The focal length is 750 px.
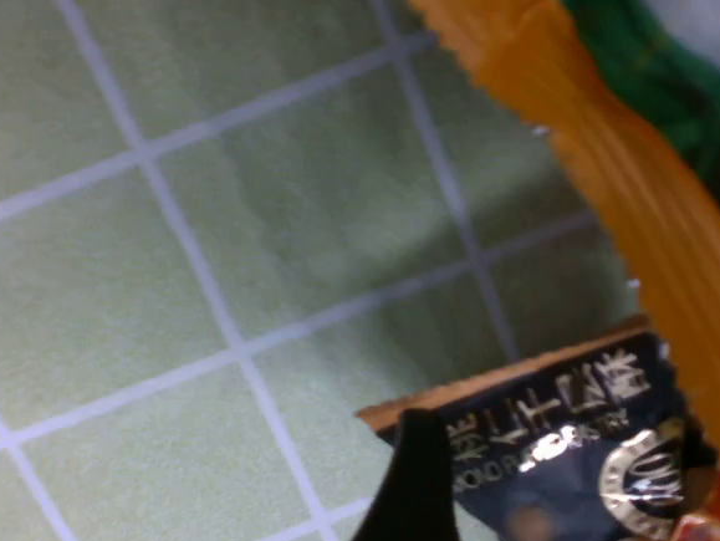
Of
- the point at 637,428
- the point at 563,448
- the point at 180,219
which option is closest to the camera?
the point at 563,448

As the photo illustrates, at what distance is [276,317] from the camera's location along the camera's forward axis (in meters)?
0.147

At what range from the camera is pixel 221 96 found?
0.139 metres

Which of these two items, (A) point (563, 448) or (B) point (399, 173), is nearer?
(A) point (563, 448)

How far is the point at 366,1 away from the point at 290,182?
0.035m

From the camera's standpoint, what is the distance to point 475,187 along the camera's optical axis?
14.3 centimetres

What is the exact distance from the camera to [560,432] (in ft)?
0.336

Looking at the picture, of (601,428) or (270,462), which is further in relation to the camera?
(270,462)

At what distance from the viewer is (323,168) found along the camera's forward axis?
0.141 metres

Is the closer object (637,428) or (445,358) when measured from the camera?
(637,428)

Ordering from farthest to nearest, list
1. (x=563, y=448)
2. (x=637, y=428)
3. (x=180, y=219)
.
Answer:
(x=180, y=219) > (x=637, y=428) > (x=563, y=448)

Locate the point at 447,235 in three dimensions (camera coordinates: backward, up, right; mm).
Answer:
(-144, 7, 17)

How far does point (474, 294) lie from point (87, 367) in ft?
0.252

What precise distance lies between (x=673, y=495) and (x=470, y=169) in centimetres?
6.6

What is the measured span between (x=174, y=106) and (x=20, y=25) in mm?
30

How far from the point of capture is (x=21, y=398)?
5.82 inches

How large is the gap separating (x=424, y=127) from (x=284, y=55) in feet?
0.094

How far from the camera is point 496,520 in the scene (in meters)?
0.129

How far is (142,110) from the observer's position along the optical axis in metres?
0.139

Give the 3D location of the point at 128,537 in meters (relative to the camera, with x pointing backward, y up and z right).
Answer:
(-0.156, -0.055, -0.048)

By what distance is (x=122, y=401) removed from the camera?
0.483 ft

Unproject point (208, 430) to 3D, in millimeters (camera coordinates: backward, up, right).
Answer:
(-150, -32, -30)

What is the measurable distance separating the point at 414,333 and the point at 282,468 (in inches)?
1.54
